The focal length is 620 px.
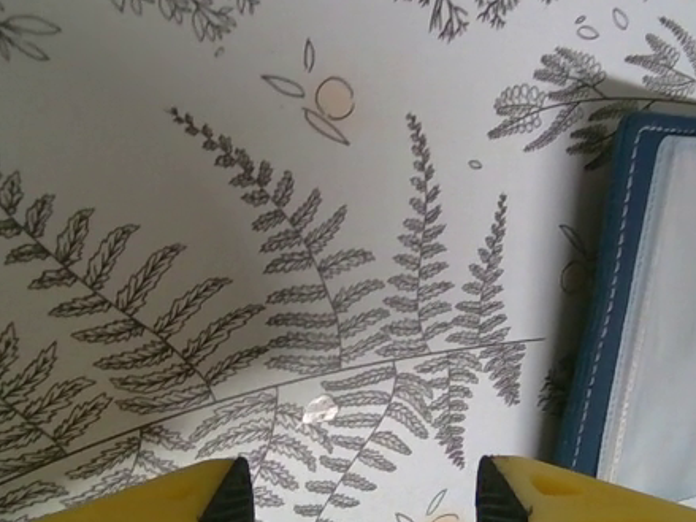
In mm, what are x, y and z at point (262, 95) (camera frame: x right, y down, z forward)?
(-14, -27, 102)

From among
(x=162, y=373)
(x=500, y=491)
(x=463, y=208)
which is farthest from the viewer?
(x=463, y=208)

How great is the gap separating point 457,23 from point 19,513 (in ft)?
0.371

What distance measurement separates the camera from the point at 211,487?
7.9cm

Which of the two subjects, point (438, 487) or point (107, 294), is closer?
point (107, 294)

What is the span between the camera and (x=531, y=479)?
0.079 m

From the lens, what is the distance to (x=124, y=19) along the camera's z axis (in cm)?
9.0

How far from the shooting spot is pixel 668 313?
0.145 meters

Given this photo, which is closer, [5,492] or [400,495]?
[5,492]

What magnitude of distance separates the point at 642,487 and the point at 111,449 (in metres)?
0.129

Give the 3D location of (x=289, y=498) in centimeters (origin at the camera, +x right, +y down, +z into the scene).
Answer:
(-1.1, 4.6, 12.0)

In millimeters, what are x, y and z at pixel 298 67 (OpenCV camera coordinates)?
(-8, -33, 104)

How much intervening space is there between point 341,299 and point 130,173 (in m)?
0.044

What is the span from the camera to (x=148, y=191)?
9.7 cm

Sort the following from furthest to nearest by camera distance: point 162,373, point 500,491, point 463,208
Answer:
point 463,208
point 162,373
point 500,491

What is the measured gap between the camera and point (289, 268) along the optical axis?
11.0cm

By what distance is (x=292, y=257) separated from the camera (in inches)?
4.34

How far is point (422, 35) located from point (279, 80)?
2.9 centimetres

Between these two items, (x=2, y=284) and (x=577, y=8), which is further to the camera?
(x=577, y=8)

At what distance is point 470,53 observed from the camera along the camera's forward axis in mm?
118

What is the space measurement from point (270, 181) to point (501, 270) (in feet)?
0.185

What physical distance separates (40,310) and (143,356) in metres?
0.017

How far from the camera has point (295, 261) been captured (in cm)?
11.1
